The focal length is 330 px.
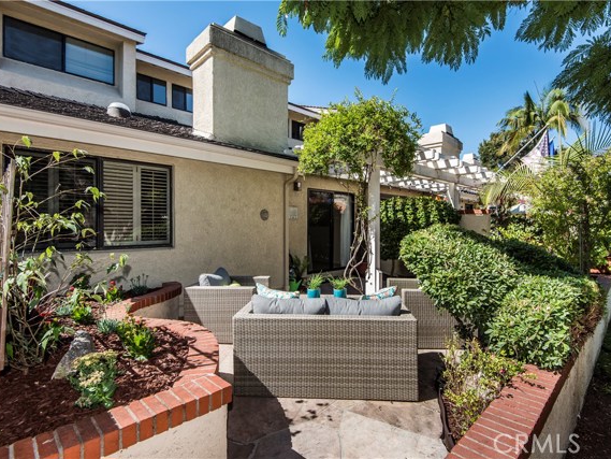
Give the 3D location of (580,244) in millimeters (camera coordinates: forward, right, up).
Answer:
(7511, 6299, -344)

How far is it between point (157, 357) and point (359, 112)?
5284 millimetres

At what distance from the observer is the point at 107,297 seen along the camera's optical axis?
16.0ft

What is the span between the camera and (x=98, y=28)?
12075 millimetres

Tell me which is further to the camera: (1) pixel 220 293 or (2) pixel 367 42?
(1) pixel 220 293

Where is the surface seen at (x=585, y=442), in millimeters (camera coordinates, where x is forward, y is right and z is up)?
(3575, 3058, -2318)

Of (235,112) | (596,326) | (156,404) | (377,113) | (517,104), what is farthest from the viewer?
(517,104)

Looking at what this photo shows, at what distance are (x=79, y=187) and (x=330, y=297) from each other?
486 centimetres

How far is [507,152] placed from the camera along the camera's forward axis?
107 feet

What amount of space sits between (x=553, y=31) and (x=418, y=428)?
3.92 meters

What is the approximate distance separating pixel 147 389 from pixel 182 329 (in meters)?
1.40

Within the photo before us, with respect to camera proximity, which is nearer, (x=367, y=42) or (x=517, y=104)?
(x=367, y=42)

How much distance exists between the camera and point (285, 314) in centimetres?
436

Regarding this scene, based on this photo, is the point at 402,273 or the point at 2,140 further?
the point at 402,273

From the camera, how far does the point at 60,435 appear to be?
6.69ft

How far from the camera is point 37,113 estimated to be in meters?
4.95

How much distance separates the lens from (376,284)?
7.54 m

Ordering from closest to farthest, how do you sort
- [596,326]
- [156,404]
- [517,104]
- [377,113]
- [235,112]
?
[156,404], [596,326], [377,113], [235,112], [517,104]

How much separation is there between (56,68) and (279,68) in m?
7.88

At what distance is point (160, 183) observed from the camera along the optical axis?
7022mm

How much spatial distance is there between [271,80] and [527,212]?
822 cm

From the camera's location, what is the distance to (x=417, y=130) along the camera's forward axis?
6.88 metres

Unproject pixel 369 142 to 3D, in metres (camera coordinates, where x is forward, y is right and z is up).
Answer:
(6.31, 1.23, 1.66)
